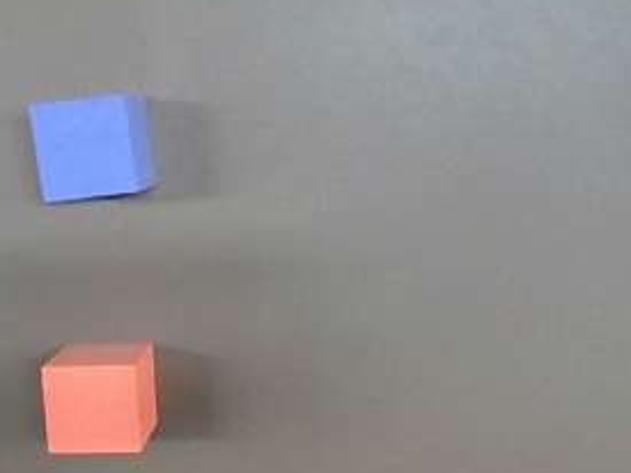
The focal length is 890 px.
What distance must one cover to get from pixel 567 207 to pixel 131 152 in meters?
0.29

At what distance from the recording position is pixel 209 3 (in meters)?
0.59

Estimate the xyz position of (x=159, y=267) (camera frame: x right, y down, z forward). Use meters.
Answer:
(-0.109, 0.022, 0.622)

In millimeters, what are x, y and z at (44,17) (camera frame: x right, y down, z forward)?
(-179, -144, 597)

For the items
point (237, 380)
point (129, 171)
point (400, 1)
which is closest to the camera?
point (129, 171)

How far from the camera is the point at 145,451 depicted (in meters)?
0.64

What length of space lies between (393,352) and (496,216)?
0.12m

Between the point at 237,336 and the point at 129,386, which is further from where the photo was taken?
the point at 237,336

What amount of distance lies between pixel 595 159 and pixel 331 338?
21.8 centimetres

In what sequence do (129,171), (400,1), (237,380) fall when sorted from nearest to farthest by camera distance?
(129,171), (400,1), (237,380)

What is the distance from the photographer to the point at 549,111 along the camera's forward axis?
60.2cm

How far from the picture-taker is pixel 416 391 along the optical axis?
632 mm

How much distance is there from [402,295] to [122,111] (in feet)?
0.74

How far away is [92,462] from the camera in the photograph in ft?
2.11

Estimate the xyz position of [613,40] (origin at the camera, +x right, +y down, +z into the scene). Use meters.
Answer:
(0.197, -0.128, 0.595)

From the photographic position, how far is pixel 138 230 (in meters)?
0.62

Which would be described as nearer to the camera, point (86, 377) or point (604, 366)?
point (86, 377)

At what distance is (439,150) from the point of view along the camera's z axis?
1.992 ft

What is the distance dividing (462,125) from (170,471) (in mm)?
324

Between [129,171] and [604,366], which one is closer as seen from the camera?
[129,171]

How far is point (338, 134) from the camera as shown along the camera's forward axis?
1.989 feet

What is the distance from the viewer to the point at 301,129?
1.989ft
